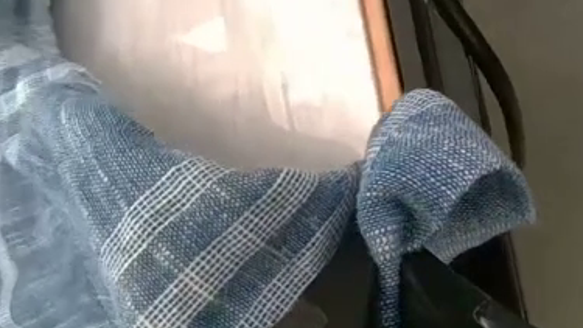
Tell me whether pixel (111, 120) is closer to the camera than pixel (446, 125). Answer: no
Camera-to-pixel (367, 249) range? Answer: Measured from the camera, pixel (367, 249) is 3.8 in away.
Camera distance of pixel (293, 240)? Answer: Looking through the camera, pixel (293, 240) is about 4.6 in away.
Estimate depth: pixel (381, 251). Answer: Along the camera's viewing axis, pixel (381, 251) is 3.7 in out.
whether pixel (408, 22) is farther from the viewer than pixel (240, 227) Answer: yes
